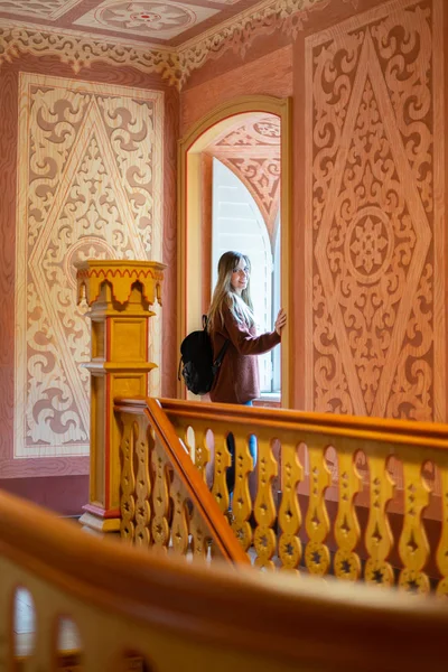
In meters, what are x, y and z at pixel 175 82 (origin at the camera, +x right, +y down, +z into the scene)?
(-0.38, -1.98, 7.80)

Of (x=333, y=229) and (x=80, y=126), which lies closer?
(x=333, y=229)

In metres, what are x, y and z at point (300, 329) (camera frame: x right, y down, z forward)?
(0.48, -0.04, 6.26)

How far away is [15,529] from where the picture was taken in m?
1.08

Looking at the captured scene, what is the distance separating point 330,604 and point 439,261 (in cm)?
451

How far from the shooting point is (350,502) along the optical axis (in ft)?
11.7

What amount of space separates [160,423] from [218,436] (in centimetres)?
28

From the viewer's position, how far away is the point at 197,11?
693cm

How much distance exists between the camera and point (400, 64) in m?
5.42

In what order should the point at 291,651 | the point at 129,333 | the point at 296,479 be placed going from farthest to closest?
the point at 129,333, the point at 296,479, the point at 291,651

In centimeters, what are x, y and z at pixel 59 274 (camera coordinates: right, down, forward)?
(-121, -45, 735)

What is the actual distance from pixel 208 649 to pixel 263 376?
726 cm

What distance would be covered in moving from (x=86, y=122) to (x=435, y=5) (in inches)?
124

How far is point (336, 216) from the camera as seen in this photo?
5.93m

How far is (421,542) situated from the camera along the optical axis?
327 cm

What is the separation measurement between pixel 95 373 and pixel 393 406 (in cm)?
162

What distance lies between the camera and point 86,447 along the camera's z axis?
7.40 metres

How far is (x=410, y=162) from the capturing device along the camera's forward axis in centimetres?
534

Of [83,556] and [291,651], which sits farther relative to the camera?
[83,556]

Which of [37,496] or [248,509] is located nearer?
[248,509]

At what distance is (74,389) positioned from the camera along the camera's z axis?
7.41 metres

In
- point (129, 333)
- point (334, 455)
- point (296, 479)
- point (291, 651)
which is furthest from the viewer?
point (334, 455)

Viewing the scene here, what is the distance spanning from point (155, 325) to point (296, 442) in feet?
13.0
